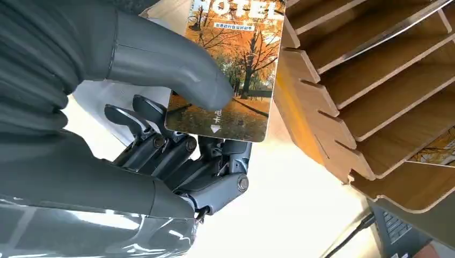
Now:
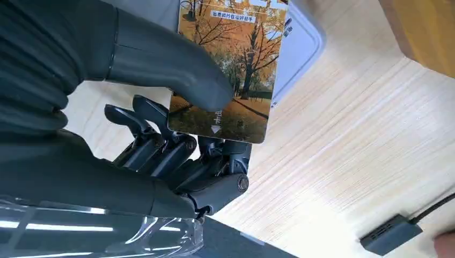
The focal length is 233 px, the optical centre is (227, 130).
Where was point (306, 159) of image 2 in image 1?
[227, 216]
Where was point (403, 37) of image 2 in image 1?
[291, 132]
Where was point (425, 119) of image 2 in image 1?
[310, 189]
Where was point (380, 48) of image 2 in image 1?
[279, 137]
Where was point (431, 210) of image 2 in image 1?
out of view
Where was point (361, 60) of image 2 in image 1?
[267, 143]
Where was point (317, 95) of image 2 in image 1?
hidden
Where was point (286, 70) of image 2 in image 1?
hidden
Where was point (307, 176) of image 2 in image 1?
[227, 232]
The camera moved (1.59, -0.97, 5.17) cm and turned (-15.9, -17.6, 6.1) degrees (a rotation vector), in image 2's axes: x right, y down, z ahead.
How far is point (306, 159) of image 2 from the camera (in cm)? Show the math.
In image 1: (227, 216)
Lens distortion: small
Without the rotation = (227, 216) rotated by (15.9, 17.6, -6.1) degrees = (305, 146)
Shift in y = 146 − 159 = -13 px
Pixels from centre = 146 − 130 = 16 px
Depth = (focal length × move down − pixels from centre × move ahead) / shift = (233 × (-0.97) − 16 × 5.17) / (-13) = (-226.01 − 82.72) / (-13) = -308.73 / (-13) = 23.7 cm
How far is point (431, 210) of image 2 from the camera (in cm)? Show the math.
In image 1: out of view, so can't triangulate
Estimated depth ≈ 30.9 cm
